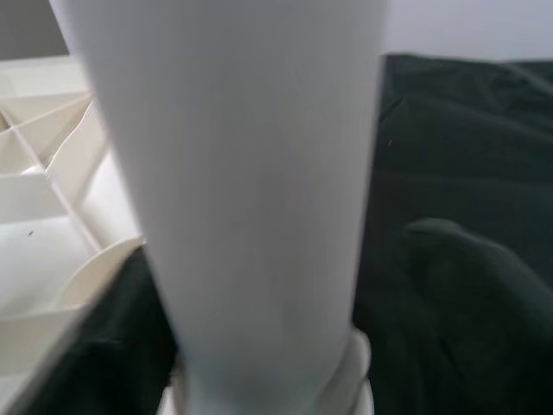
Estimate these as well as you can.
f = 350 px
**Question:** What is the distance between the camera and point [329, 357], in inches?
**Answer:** About 2.7 inches.

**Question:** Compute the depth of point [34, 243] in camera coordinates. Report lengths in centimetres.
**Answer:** About 24.2 centimetres.

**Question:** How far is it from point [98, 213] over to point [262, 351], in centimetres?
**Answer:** About 24.2 centimetres.

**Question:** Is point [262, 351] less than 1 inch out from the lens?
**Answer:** Nope.

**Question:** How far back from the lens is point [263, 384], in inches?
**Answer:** About 2.6 inches.

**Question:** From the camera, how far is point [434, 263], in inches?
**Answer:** About 3.1 inches.

